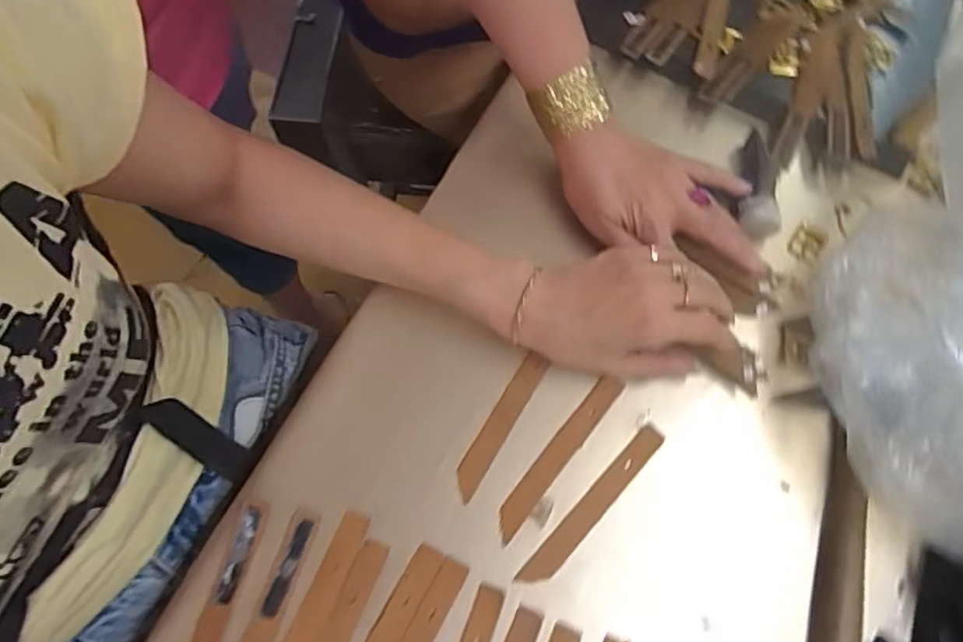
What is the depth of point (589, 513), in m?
0.388
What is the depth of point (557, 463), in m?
0.400
